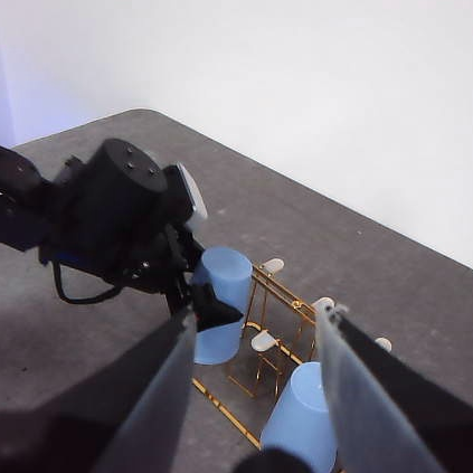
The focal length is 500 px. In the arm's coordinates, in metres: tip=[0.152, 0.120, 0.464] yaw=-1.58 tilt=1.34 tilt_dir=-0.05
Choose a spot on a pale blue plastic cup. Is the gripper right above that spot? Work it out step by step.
Pale blue plastic cup: pixel (224, 267)
Going straight down, the gripper lands: below the picture
Gap right in the picture ≈ -0.003 m
Gap up in the picture ≈ 0.264 m
Picture right, in the arm's axes = (cos(yaw), sin(yaw)) = (cos(-1.58), sin(-1.58)) = (-0.009, -1.000)
Picture up, in the arm's axes = (-sin(yaw), cos(yaw)) = (1.000, -0.009)
Move = gap right × picture right + gap up × picture up = -0.003 × (-0.009, -1.000) + 0.264 × (1.000, -0.009) = (0.264, 0.001) m
Target = tip + move = (0.152, 0.120) + (0.264, 0.001) = (0.416, 0.121) m
Length of the move = √(0.264² + 0.001²) = 0.264 m
Lined up (within 0.02 m)? 0.264 ≥ 0.02, so no
